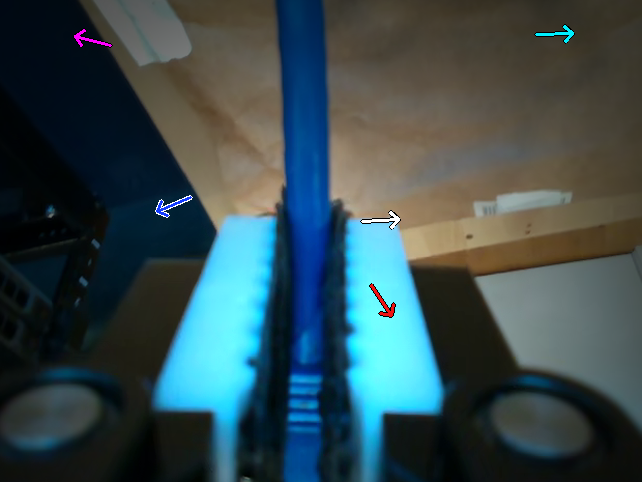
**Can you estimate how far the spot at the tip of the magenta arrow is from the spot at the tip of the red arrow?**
18.4 inches

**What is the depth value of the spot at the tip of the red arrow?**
3.4 inches

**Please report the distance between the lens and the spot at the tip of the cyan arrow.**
16.6 inches

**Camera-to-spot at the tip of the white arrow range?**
22.1 inches

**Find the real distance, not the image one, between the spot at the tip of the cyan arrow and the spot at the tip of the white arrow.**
8.2 inches

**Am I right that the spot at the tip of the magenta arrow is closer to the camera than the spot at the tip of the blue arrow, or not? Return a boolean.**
true

